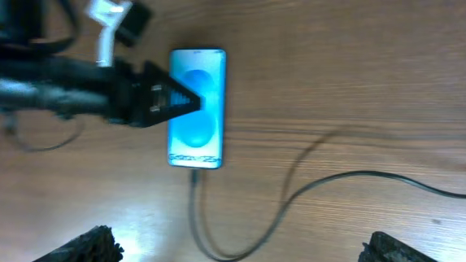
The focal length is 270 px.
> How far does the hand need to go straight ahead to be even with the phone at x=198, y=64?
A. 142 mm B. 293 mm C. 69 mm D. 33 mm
B
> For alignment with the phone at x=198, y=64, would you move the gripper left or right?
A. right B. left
B
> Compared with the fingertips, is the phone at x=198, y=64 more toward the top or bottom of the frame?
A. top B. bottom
A
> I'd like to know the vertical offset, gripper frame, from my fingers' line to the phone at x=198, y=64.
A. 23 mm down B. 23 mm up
B
